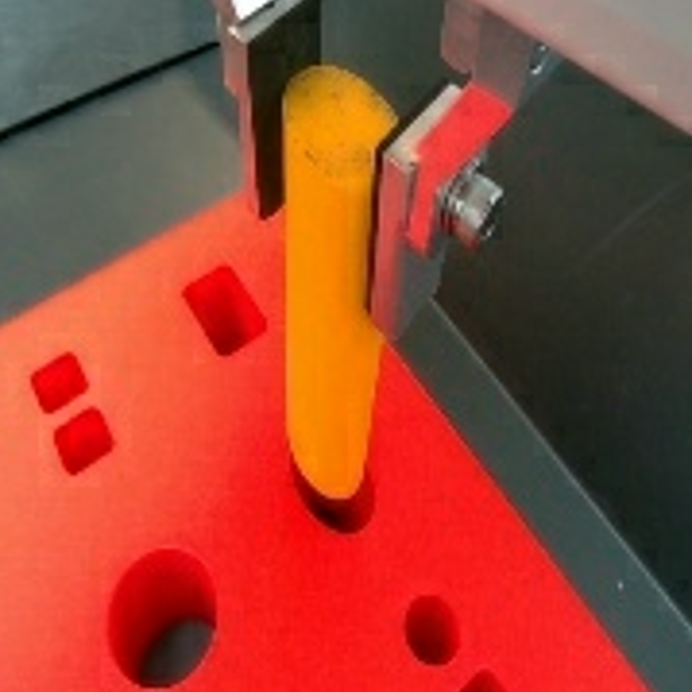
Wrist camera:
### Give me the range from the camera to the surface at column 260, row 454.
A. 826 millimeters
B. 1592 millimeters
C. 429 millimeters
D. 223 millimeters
D

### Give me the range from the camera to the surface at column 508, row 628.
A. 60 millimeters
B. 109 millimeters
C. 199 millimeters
C

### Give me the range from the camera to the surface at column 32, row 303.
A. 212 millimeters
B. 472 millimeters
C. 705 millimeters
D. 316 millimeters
D

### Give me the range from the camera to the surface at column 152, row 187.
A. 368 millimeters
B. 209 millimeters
A

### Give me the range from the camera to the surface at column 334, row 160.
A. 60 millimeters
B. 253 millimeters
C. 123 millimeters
C

